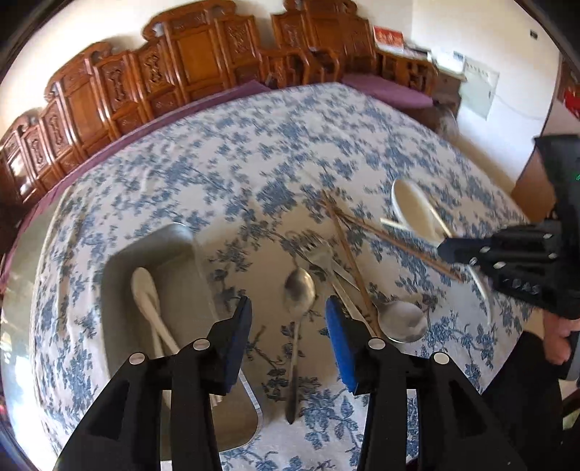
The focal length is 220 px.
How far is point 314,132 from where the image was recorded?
38.9 cm

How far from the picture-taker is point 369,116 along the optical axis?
0.434 m

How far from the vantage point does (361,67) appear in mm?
1084

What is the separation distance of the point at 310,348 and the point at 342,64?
90.2 cm

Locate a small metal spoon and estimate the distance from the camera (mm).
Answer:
[299,290], 215 mm

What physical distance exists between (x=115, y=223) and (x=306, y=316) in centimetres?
34.1

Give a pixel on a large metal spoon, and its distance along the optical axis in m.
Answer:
(401,321), 0.185 m

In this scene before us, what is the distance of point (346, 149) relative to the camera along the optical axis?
349 mm

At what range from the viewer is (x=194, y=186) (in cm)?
31.9

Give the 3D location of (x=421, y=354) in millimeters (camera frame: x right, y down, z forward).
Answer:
(125, 103, 166)

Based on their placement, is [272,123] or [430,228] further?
[272,123]

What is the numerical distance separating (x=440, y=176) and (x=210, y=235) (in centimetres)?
37.5

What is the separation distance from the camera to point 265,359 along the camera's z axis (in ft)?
0.588

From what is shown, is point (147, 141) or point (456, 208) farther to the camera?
point (147, 141)

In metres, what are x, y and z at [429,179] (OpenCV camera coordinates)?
(0.229, -0.110, 0.301)

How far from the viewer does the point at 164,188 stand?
325mm

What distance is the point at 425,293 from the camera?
0.200 metres

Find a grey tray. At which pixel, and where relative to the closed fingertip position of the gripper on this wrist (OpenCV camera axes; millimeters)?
[182, 239], offset (-115, -42, 88)

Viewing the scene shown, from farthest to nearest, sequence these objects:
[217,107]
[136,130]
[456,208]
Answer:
[136,130] → [217,107] → [456,208]
